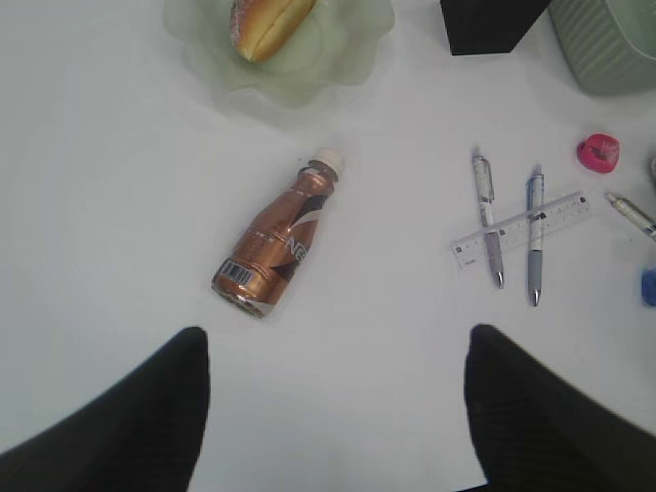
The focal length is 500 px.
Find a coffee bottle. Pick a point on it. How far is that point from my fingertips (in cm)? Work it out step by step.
Where the fingertips would meet: at (338, 362), depth ≈ 12.0 cm
Coffee bottle: at (279, 247), depth ≈ 42.0 cm
Forward = object depth − fingertip depth = 42.0 − 12.0 = 30.0 cm
Right of the fingertips ≈ -4.4 cm
Down from the fingertips ≈ -1.7 cm
Distance = √(forward² + right² + down²) = √(30.0² + (-4.4)² + (-1.7)²) = 30.4 cm
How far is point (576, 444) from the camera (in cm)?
7.2
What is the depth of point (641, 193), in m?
0.55
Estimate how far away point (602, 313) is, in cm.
50.5
